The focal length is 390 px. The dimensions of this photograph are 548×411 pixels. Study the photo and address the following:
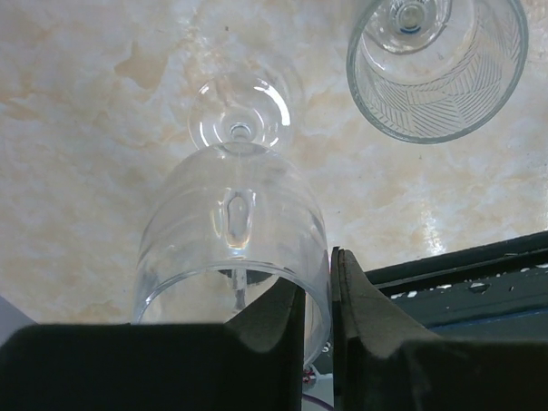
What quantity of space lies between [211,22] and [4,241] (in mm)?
322

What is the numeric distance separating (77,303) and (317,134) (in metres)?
0.35

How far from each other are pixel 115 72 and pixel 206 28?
3.02 inches

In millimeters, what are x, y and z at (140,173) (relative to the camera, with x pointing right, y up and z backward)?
(-111, 27, -345)

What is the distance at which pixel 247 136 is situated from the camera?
30.5 centimetres

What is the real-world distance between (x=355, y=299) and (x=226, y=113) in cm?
22.9

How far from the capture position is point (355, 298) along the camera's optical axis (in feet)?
0.31

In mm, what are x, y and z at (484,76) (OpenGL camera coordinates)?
(88, 54, -154)

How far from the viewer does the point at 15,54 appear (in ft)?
0.97

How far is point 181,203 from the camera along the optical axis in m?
0.14

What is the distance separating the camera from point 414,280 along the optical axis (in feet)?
1.23

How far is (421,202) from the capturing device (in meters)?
0.32

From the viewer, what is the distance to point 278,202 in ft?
0.47

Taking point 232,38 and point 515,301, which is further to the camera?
point 515,301

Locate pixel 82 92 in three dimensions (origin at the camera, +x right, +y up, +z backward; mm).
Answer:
(-139, 83, -306)

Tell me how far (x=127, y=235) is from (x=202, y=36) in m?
0.21

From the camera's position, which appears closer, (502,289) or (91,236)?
(502,289)

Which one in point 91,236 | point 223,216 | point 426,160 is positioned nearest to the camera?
point 223,216

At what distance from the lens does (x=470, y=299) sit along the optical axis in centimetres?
37.2

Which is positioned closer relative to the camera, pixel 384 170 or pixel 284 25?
pixel 284 25

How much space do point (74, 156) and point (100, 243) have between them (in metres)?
0.10

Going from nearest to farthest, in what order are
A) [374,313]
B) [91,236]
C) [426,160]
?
1. [374,313]
2. [426,160]
3. [91,236]

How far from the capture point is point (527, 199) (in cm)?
29.6
